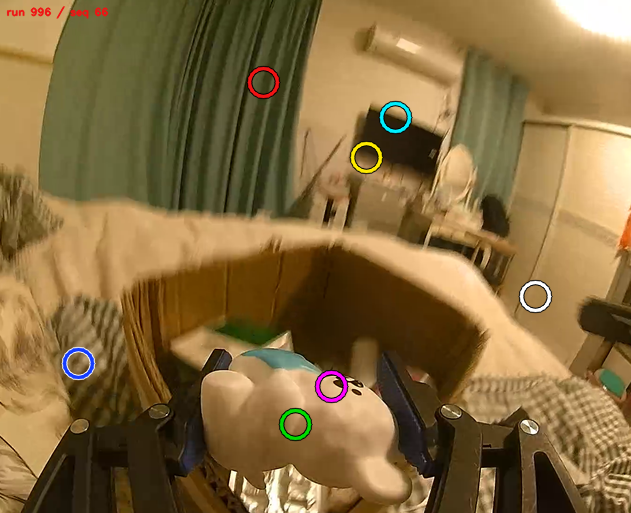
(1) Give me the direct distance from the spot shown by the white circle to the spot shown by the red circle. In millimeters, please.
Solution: about 2933 mm
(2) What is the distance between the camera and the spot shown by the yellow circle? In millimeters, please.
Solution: about 2252 mm
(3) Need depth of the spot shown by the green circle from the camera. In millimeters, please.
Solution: about 76 mm
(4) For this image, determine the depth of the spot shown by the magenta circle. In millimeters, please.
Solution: about 85 mm
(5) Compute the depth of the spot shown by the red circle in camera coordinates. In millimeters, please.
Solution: about 2059 mm
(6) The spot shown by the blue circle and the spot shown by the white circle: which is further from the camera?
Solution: the spot shown by the white circle
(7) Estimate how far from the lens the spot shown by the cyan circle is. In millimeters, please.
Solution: about 2154 mm
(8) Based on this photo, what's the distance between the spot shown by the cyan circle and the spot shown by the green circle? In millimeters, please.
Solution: about 2499 mm
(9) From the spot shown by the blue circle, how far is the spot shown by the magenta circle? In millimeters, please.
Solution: about 329 mm
